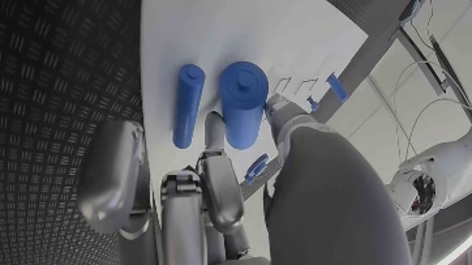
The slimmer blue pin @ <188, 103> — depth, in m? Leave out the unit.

0.089

